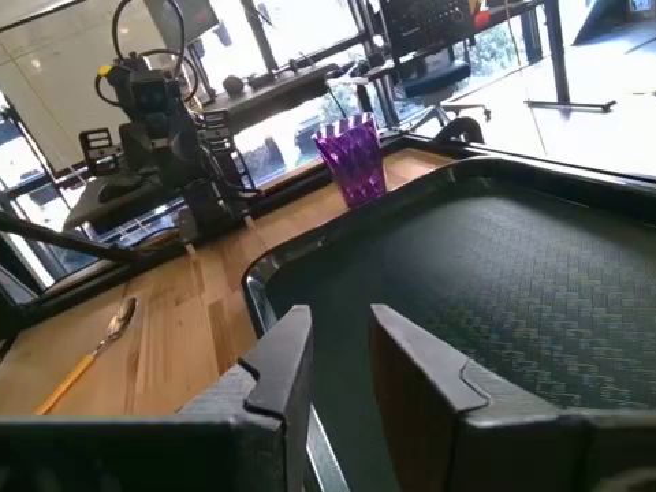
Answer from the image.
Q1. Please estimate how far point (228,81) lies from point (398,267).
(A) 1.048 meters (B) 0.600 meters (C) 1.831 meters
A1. A

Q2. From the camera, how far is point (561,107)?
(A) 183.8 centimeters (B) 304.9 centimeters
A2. B

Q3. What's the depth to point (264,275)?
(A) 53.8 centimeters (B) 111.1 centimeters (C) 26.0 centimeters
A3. A

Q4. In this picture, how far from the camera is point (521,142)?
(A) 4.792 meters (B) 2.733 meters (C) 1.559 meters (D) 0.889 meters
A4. B

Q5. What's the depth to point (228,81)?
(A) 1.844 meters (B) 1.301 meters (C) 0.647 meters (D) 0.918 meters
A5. B

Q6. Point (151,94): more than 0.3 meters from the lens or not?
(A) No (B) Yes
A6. B

